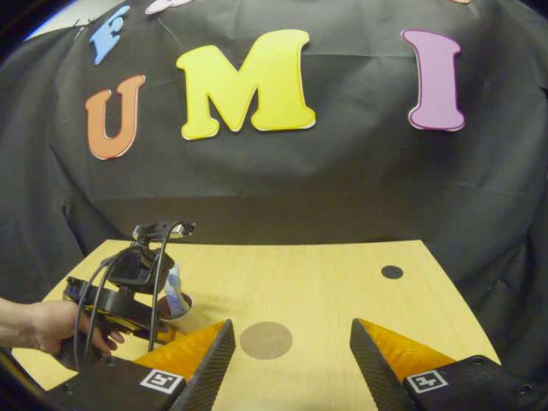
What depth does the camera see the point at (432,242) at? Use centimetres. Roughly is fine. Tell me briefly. Roughly 55 cm.
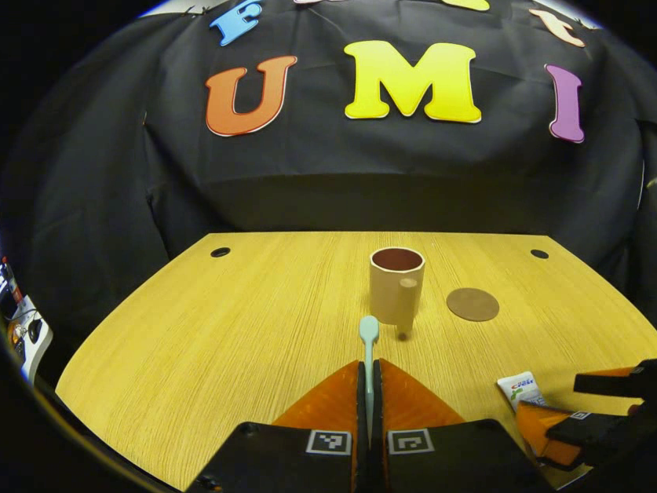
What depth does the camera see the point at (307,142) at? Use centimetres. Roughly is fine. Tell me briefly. Roughly 58 cm.
